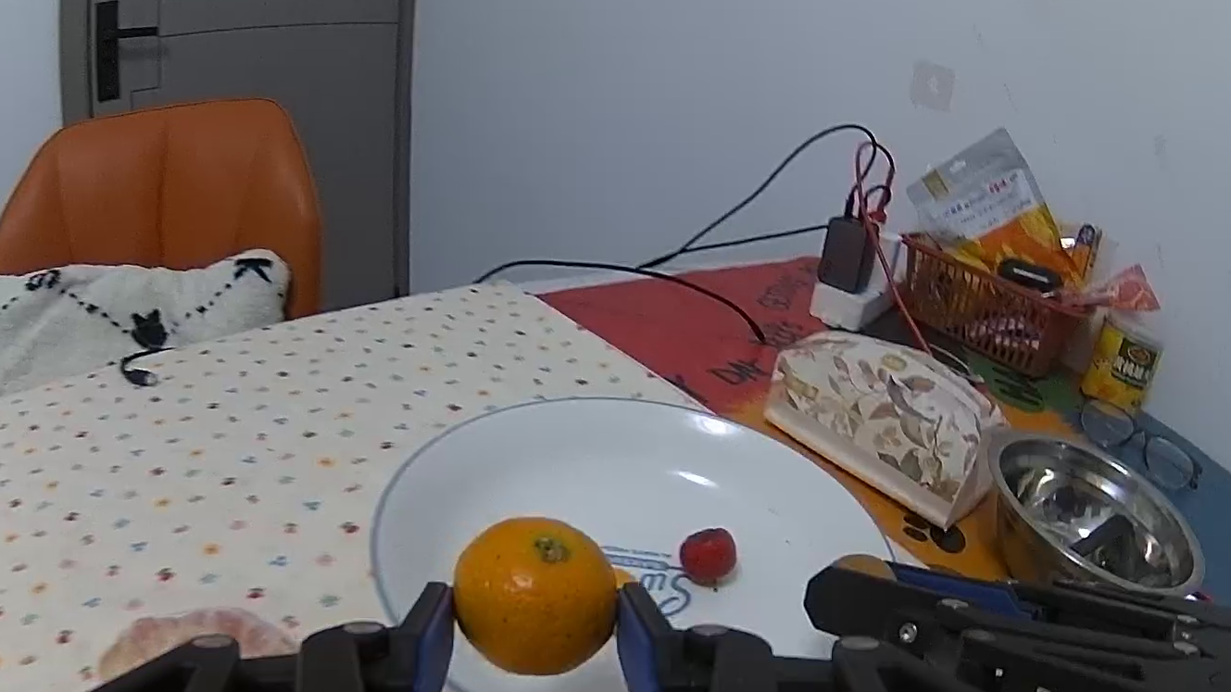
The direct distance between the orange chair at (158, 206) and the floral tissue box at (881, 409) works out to 88.6 cm.
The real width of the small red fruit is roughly 2.5 cm.
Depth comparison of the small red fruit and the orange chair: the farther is the orange chair.
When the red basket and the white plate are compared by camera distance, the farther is the red basket.
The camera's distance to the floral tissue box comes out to 35.3 cm.
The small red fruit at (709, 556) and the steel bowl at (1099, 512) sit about 26.7 cm from each other.
